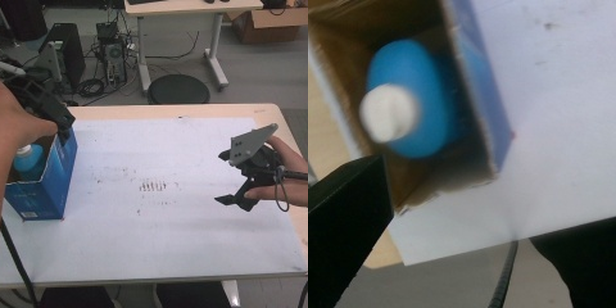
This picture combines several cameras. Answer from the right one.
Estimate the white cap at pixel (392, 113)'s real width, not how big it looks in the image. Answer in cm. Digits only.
3.3

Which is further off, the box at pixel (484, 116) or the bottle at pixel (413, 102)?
box

